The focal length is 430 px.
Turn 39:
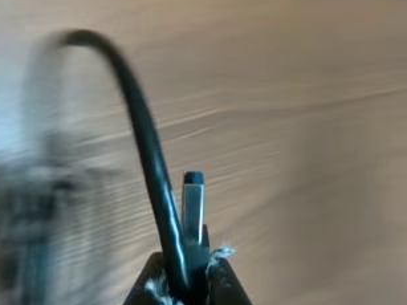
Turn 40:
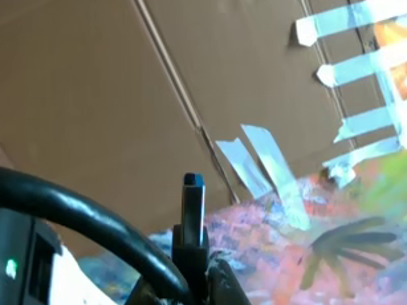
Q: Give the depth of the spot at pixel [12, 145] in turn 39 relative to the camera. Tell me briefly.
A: The camera is 33.1 cm from the spot at pixel [12, 145] in turn 39.
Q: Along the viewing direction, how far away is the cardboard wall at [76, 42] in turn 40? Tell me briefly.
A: Around 88.9 cm.
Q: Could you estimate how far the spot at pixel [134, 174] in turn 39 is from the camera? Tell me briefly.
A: Its depth is about 39.4 cm.
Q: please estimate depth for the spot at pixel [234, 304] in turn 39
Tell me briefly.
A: The camera is 7.1 cm from the spot at pixel [234, 304] in turn 39.
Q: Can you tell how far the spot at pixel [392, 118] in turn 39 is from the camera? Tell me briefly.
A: Roughly 69.7 cm from the viewpoint.
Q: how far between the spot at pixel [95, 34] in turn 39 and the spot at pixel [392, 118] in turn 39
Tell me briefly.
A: About 51.6 cm.
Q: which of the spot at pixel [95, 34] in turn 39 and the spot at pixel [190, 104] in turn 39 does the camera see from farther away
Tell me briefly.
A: The spot at pixel [190, 104] in turn 39 is farther.
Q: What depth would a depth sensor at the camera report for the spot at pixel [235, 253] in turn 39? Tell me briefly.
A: Maybe 45.6 cm.
